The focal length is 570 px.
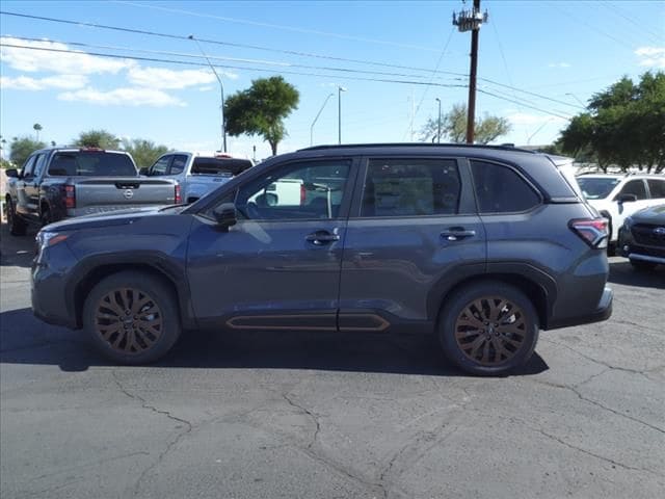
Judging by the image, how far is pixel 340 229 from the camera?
4.70m

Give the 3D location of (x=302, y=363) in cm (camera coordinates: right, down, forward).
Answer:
(-26, 102, 510)

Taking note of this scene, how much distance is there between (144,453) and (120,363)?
164cm

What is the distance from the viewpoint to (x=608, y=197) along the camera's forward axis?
12.0 metres

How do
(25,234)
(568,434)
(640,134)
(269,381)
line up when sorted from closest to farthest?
(568,434), (269,381), (25,234), (640,134)

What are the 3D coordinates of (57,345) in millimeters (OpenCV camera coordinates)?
(-2703, 945, 5613)

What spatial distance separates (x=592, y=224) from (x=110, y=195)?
761 centimetres

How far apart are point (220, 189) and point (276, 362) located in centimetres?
161

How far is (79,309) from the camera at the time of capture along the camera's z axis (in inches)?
198

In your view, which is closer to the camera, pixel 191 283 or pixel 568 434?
pixel 568 434

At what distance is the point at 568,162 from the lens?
511 cm

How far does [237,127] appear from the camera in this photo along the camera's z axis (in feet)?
150

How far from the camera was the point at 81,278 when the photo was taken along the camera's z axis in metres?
4.87

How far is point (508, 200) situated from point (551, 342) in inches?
73.7

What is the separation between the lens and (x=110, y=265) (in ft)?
16.1

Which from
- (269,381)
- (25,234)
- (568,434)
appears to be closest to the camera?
(568,434)

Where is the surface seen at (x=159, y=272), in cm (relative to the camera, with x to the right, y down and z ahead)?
(-150, 20, 493)

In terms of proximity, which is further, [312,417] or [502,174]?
[502,174]

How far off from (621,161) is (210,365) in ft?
119

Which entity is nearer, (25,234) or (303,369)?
(303,369)

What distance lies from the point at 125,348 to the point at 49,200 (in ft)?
19.5

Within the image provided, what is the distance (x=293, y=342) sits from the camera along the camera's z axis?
5672 mm

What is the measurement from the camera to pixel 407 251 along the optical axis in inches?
183
